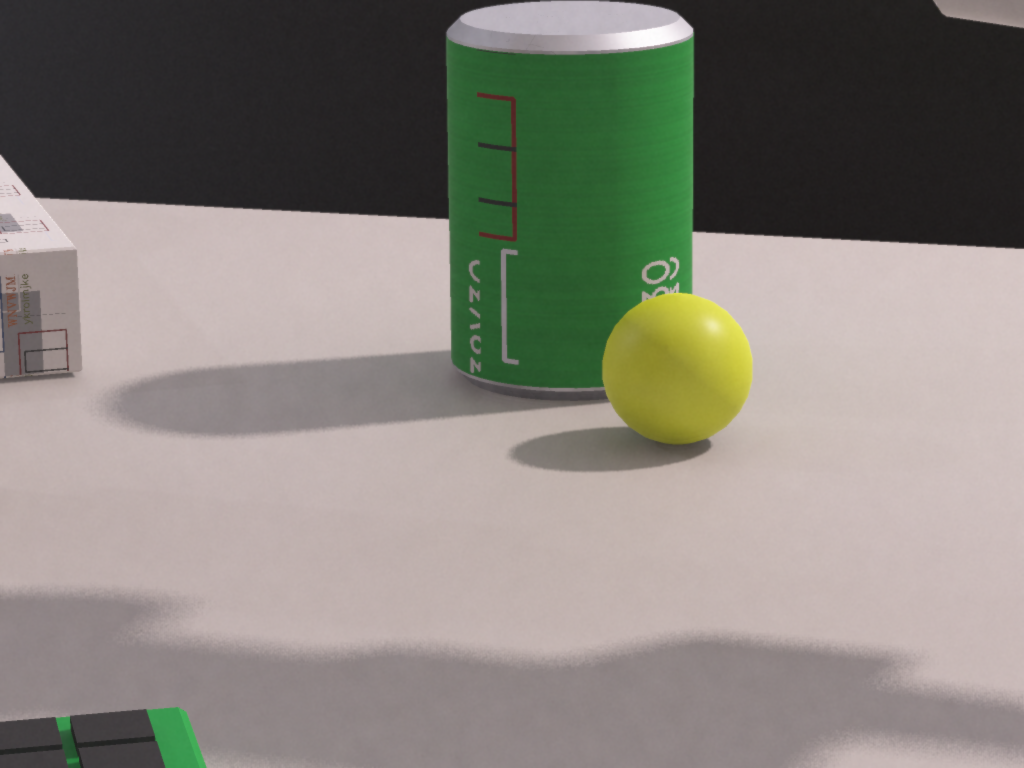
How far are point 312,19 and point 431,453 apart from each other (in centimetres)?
67.0

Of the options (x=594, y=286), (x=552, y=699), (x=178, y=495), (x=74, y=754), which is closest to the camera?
(x=74, y=754)

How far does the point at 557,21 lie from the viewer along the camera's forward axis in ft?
3.245

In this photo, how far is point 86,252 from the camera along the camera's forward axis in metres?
1.192

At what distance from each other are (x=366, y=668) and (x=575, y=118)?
0.813 feet

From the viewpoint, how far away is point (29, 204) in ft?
3.530

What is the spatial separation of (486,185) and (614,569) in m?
0.181

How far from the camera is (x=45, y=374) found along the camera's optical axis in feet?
3.357

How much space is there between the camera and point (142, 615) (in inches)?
31.84

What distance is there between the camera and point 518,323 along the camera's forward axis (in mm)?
987

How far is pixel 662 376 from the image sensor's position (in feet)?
3.032

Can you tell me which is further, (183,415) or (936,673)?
(183,415)

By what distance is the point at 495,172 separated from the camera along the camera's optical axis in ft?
3.211

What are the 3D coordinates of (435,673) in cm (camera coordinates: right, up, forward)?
(-1.8, -6.7, 76.7)

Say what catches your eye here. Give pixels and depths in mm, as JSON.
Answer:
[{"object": "can", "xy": [564, 185], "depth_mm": 972}]

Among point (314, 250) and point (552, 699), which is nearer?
point (552, 699)

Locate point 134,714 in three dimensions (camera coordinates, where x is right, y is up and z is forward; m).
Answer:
(-0.079, -0.069, 0.696)
